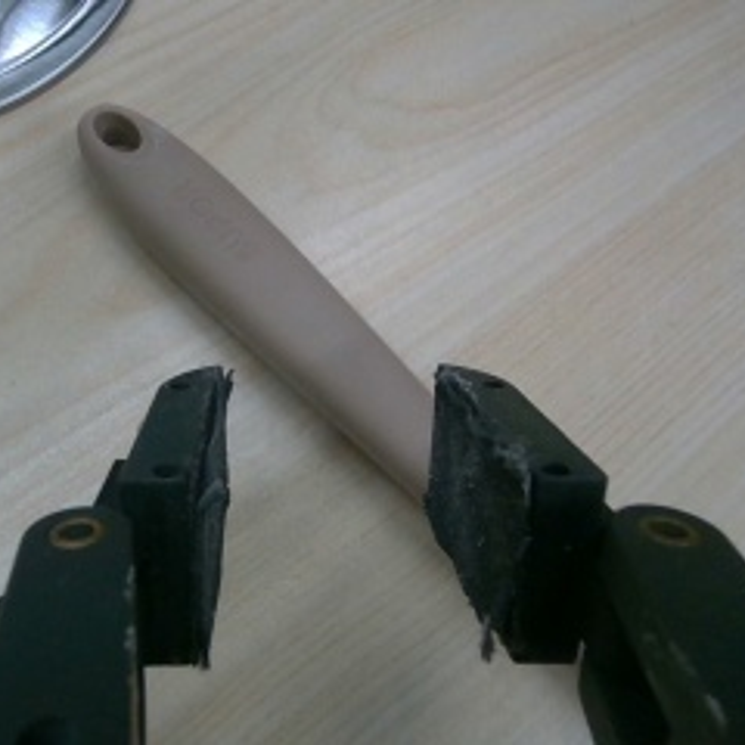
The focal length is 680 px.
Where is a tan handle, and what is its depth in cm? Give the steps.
Location: (218, 246)
Edges: (230, 328), (302, 255)
Apparent size = sqrt((302 - 230)**2 + (328 - 255)**2) = 103 px
True size ~ 2.3 cm
Distance = focal length * true size / apparent size = 680 * 2.3 / 103 = 15.2 cm
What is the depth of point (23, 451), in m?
0.142
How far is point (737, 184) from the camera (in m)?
0.186
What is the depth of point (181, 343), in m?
0.154
